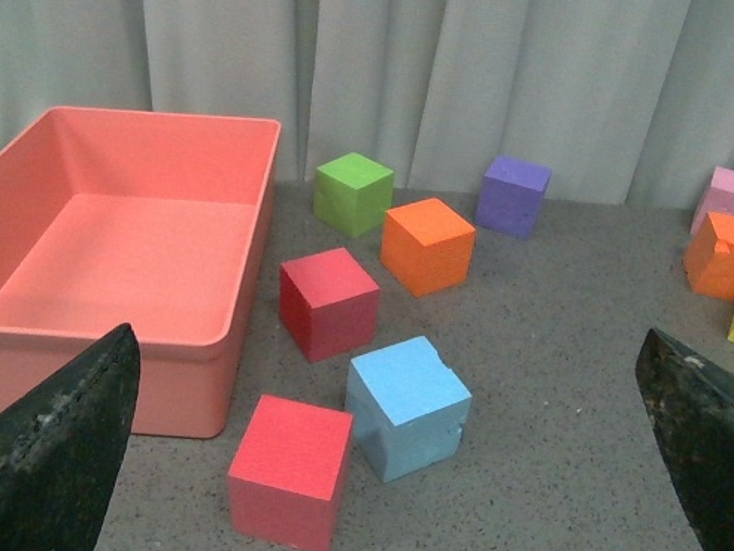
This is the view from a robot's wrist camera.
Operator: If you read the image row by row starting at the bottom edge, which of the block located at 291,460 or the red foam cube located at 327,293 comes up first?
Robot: The block.
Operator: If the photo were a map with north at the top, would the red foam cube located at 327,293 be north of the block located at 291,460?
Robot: Yes.
